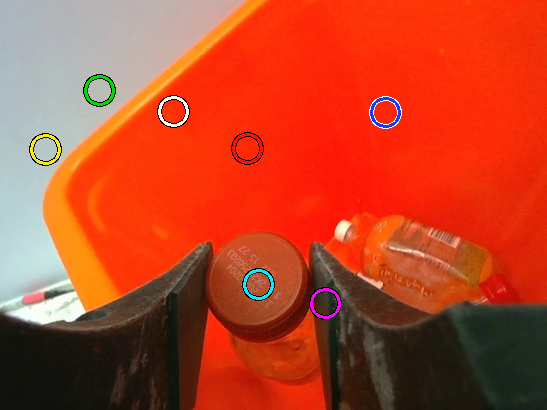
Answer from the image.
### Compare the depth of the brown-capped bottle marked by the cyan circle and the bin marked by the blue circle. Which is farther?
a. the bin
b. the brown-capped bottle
a

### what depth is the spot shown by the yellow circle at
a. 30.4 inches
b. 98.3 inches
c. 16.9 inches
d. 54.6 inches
c

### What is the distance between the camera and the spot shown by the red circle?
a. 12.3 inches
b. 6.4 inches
a

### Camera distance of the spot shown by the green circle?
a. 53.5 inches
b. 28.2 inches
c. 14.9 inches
c

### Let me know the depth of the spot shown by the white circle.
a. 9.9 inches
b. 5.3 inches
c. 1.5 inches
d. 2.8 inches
a

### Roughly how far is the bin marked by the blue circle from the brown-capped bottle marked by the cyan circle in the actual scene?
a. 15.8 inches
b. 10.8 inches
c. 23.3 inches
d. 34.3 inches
b

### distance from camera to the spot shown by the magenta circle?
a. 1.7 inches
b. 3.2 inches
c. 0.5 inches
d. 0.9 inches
b

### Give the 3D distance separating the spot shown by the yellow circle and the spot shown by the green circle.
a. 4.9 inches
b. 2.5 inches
a

